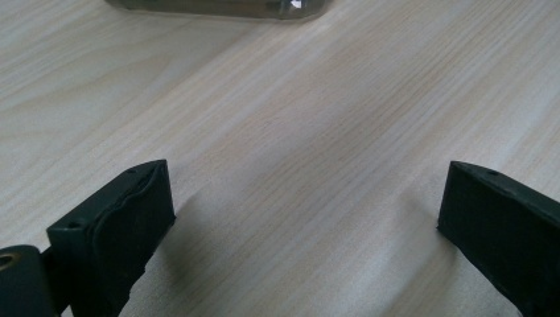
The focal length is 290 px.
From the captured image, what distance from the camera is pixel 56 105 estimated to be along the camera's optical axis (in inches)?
4.79

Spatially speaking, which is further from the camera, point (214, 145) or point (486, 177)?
point (214, 145)

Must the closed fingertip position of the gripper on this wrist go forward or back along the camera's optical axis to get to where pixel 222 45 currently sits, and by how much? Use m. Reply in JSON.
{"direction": "forward", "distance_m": 0.022}

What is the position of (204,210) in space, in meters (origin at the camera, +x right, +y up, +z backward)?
(-0.027, -0.019, -0.102)

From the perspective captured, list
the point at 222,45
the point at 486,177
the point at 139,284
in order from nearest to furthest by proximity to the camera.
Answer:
the point at 486,177, the point at 139,284, the point at 222,45

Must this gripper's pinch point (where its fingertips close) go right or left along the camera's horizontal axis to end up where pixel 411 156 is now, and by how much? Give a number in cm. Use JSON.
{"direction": "right", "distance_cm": 4.1}

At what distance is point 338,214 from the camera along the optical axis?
10.1 centimetres

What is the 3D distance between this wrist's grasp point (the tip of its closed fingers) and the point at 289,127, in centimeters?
2.1

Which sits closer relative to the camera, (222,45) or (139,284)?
(139,284)

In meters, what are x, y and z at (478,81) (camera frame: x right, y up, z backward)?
(0.088, 0.034, -0.127)

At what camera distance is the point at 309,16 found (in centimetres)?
14.4

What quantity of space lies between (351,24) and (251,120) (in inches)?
2.91

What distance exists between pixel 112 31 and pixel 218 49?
55 mm

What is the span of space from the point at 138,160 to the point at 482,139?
0.448 ft

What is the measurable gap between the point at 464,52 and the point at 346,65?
5.7 centimetres

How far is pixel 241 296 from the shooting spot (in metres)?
0.090

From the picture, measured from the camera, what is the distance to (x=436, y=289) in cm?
9.1

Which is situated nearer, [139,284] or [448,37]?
[139,284]

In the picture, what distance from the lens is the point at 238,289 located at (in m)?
0.091

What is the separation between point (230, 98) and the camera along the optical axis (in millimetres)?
123

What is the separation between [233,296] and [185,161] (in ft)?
0.169

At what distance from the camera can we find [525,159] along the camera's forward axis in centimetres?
11.0

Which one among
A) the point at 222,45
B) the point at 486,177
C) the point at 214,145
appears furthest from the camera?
the point at 222,45

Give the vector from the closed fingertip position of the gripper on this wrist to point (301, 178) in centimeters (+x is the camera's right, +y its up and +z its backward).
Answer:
(-0.2, 0.0, 0.7)

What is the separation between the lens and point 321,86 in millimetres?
125

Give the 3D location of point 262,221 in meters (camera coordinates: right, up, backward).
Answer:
(-0.006, -0.022, -0.100)

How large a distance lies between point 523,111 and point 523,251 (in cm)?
8.7
